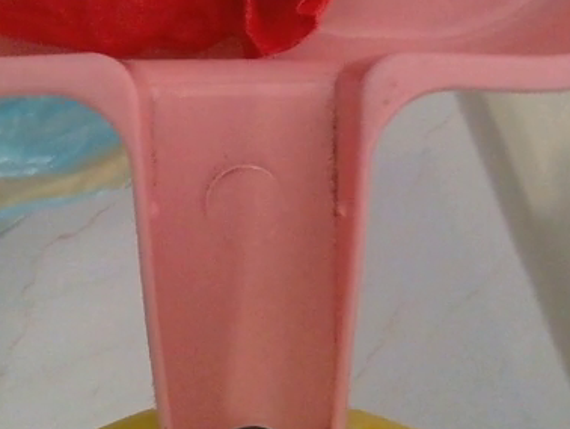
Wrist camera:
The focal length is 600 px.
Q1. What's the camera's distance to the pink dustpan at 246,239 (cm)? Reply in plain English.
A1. The camera is separated from the pink dustpan at 246,239 by 6.9 cm.

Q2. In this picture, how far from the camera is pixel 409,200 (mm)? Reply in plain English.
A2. Pixel 409,200 lies at roughly 581 mm from the camera.

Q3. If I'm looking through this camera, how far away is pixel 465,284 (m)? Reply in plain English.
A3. Pixel 465,284 has a depth from the camera of 0.588 m.

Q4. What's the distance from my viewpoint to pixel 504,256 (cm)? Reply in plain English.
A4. The camera is separated from pixel 504,256 by 62.9 cm.

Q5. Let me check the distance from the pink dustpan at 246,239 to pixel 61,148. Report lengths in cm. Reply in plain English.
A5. distance from the pink dustpan at 246,239 to pixel 61,148 is roughly 9.9 cm

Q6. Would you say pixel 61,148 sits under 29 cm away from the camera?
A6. yes

